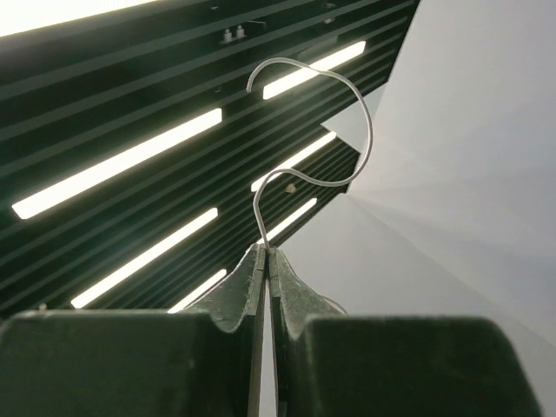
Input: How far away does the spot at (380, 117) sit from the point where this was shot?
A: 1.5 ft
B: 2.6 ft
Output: B: 2.6 ft
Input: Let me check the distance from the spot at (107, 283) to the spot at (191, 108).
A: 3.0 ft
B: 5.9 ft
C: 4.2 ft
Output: C: 4.2 ft
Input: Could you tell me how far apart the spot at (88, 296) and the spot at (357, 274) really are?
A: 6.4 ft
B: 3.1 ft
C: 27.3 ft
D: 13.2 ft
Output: A: 6.4 ft
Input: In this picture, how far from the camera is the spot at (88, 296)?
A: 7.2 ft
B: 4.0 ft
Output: A: 7.2 ft
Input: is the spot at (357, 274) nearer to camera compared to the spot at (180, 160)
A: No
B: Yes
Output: B: Yes
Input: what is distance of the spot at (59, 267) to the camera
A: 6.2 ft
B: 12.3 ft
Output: A: 6.2 ft
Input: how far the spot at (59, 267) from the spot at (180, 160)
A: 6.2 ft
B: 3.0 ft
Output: B: 3.0 ft
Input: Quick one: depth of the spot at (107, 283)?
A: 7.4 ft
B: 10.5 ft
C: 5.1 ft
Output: A: 7.4 ft
